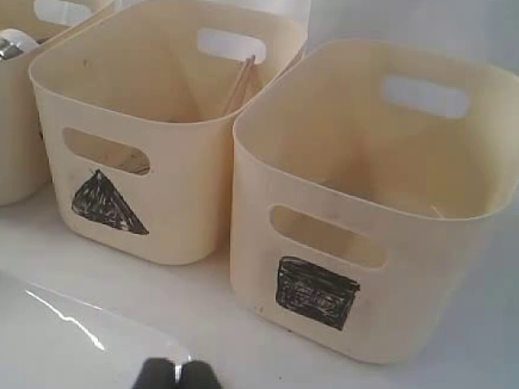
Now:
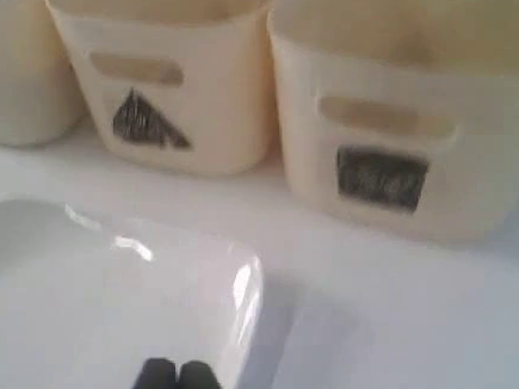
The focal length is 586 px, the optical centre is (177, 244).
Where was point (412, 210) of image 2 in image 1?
[340, 326]
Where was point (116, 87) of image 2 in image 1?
[82, 165]
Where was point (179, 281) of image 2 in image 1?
[113, 362]
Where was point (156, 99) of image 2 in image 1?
[120, 183]
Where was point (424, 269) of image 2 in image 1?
[348, 383]
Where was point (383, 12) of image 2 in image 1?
[336, 139]
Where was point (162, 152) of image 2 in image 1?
[117, 232]
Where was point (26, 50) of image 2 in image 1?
[0, 117]
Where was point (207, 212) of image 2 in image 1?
[150, 298]
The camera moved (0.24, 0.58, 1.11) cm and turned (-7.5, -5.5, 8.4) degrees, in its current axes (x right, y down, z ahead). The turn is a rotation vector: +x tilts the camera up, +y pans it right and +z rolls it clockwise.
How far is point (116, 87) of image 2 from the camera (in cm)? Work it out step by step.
Match in image 1: (82, 165)
Lens distortion: small
Corrected for the turn = (82, 165) rotated by (7.5, 5.5, -8.4) degrees = (121, 98)
Parallax in y = 98 - 87 = 11 px
Pixels from centre = 98 - 244 = -146 px
Depth = (focal length * move down - pixels from centre * move ahead) / parallax = (586 * 0.58 - (-146) * 1.11) / 11 = (339.88 - (-162.06)) / 11 = 501.94 / 11 = 45.6 cm
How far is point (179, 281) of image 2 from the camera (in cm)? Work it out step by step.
Match in image 1: (113, 362)
Lens distortion: small
Corrected for the turn = (113, 362) rotated by (7.5, 5.5, -8.4) degrees = (182, 287)
Parallax in y = 287 - 281 = 6 px, too small to triangulate
Depth ~ 41.6 cm
